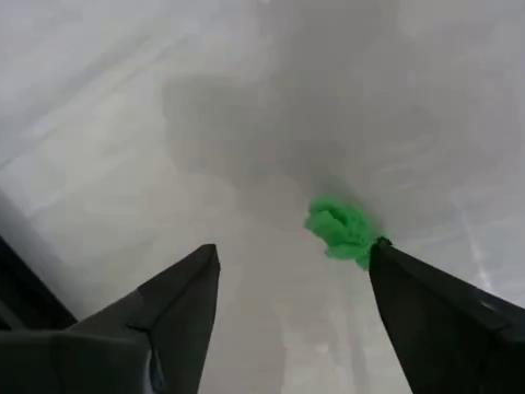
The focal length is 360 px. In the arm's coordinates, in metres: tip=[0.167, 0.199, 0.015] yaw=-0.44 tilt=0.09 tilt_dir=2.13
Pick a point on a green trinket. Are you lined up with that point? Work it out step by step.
Green trinket: pixel (357, 246)
Spot straight below the gripper: (293, 240)
Gap right in the picture ≈ 0.022 m
Gap up in the picture ≈ 0.000 m
Picture right, in the arm's axes = (cos(yaw), sin(yaw)) = (cos(-0.44), sin(-0.44)) = (0.905, -0.426)
Picture up, in the arm's axes = (-sin(yaw), cos(yaw)) = (0.426, 0.905)
Move = gap right × picture right + gap up × picture up = 0.022 × (0.905, -0.426) + 0.000 × (0.426, 0.905) = (0.020, -0.009) m
Goal = tip + move = (0.167, 0.199) + (0.020, -0.009) = (0.187, 0.190) m
Length of the move = √(0.020² + (-0.009)²) = 0.022 m
Lined up (within 0.02 m)? 0.022 ≥ 0.02, so no
